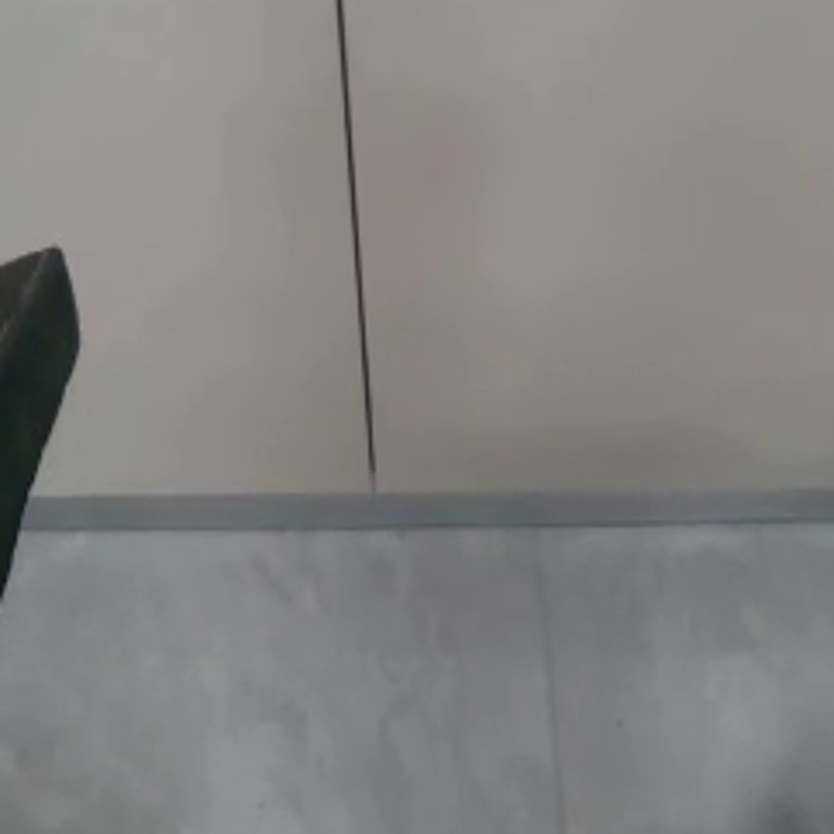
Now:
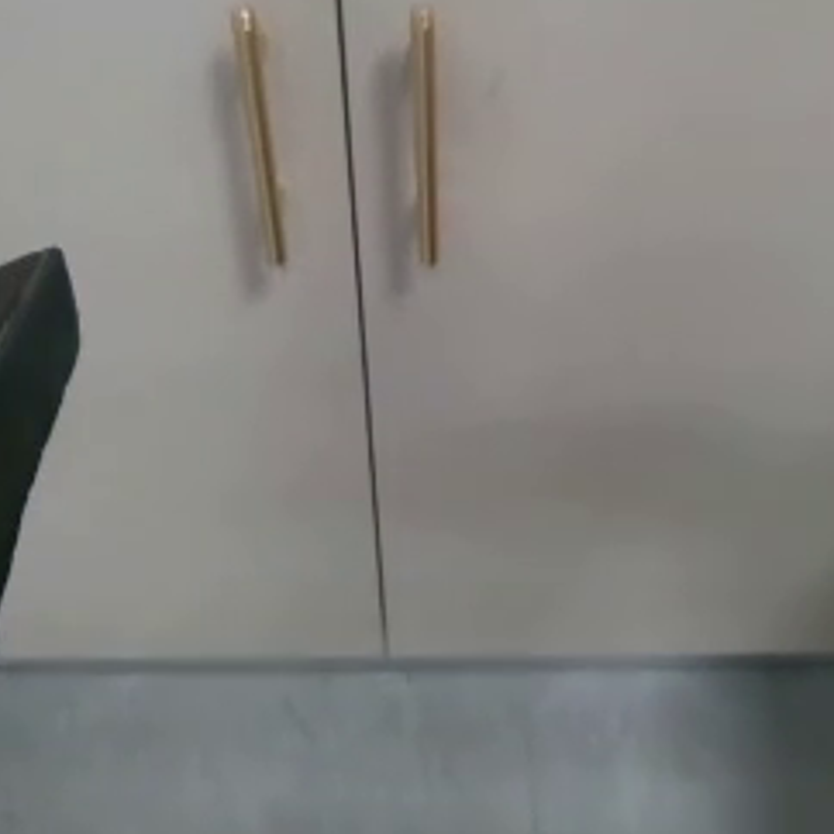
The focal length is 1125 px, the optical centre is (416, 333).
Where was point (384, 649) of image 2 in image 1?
[372, 483]
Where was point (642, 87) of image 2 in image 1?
out of view
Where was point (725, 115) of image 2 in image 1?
out of view
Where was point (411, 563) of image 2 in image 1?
[403, 358]
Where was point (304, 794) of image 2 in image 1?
[278, 662]
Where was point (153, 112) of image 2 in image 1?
out of view
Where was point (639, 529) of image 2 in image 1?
[680, 309]
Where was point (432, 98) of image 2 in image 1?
out of view
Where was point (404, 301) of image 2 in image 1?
out of view
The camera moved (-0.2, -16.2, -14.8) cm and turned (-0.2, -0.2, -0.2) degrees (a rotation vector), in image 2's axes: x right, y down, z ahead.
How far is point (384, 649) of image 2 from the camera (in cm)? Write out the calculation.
Match in image 1: (372, 483)
Lens distortion: small
Corrected for the turn = (372, 483) rotated by (0.2, 0.2, 0.2) degrees = (375, 479)
Disparity in y = 479 - 649 = -170 px
Pixels from centre = 479 - 333 = 146 px
Depth = (focal length × move down - pixels from centre × move ahead) / disparity = (1125 × (-16.2) - 146 × (-14.8)) / (-170) = (-18225 - (-2160.8)) / (-170) = -16064.2 / (-170) = 94.5 cm
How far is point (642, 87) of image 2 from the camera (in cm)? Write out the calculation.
Match in image 1: out of view, so can't triangulate
Depth by eye ≈ 56.1 cm
